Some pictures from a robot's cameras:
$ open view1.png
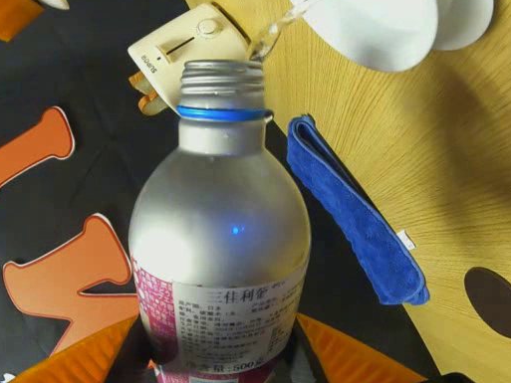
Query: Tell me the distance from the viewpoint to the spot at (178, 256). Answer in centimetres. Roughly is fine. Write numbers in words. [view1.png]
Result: nine centimetres
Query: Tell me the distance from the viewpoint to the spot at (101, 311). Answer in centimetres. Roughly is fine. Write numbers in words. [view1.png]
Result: fifty-five centimetres
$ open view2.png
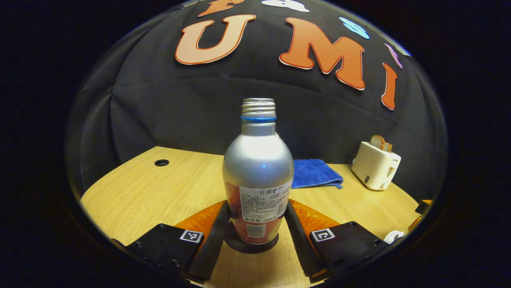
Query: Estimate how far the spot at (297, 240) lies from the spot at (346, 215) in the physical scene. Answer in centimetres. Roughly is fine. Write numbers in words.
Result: twenty-six centimetres
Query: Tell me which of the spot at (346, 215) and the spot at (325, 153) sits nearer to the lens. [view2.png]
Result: the spot at (346, 215)
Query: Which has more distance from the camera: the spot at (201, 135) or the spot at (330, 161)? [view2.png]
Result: the spot at (330, 161)
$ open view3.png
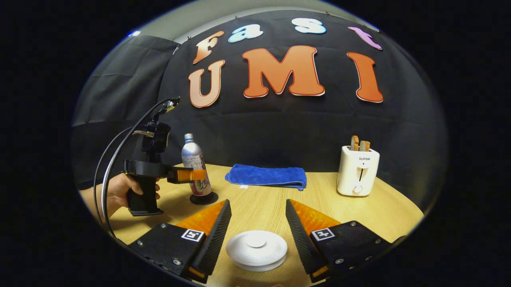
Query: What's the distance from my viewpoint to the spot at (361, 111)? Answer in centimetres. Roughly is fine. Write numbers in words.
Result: thirty-six centimetres
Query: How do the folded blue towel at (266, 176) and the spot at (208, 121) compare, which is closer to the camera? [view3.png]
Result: the folded blue towel at (266, 176)
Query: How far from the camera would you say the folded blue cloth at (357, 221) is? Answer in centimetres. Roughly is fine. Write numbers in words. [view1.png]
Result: forty-five centimetres
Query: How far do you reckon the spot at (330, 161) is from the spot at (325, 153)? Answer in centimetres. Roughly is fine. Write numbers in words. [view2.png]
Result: seven centimetres
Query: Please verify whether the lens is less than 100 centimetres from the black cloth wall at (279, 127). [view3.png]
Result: yes
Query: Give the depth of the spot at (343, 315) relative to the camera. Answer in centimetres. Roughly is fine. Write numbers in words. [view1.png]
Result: fifty-six centimetres
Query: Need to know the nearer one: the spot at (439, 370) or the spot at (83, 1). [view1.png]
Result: the spot at (83, 1)
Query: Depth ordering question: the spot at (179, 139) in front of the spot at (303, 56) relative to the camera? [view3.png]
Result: no
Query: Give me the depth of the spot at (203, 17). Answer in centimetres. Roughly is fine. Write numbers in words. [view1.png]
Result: forty-four centimetres
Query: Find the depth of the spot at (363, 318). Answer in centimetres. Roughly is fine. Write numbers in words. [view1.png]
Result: fifty-five centimetres
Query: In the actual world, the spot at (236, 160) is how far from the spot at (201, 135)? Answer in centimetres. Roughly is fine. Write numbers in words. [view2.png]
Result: forty-two centimetres
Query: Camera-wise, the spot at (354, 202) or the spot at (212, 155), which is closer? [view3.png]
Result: the spot at (354, 202)
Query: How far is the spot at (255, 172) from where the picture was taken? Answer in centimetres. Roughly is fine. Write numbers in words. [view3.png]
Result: fifty centimetres
